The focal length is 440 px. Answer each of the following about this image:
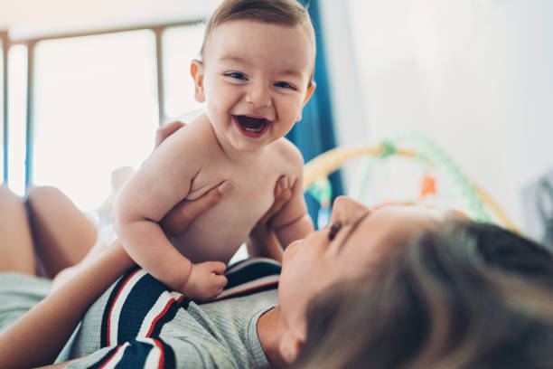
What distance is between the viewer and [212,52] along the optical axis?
0.69 m

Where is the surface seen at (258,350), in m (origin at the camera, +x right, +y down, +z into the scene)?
(-0.02, 0.21, 0.55)

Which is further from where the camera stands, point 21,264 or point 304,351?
point 21,264

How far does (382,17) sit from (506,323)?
9.48 ft

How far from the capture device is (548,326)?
0.33 m

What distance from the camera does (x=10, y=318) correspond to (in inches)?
33.9

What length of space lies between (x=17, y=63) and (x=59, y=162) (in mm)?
2279

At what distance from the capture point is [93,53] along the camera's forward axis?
3.81m

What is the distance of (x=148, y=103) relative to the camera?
3564mm

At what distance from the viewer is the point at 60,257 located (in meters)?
1.44

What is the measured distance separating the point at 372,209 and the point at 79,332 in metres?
0.48

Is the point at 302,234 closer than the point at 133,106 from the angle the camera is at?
Yes

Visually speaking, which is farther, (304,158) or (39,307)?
(304,158)

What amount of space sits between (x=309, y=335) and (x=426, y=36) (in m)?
2.57

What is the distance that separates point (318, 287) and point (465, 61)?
1974mm

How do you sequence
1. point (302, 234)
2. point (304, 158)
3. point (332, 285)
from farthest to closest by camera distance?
point (304, 158), point (302, 234), point (332, 285)

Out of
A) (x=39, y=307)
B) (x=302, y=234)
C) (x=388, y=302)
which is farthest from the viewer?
(x=302, y=234)

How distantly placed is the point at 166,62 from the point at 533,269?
12.3 feet

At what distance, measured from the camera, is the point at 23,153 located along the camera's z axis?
3.66 m

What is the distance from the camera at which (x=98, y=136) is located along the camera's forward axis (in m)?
2.80

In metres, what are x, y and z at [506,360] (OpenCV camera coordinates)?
(0.17, 0.13, 0.32)

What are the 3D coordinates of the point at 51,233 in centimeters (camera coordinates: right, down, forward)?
(-73, 16, 143)

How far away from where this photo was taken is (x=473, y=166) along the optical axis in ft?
7.00
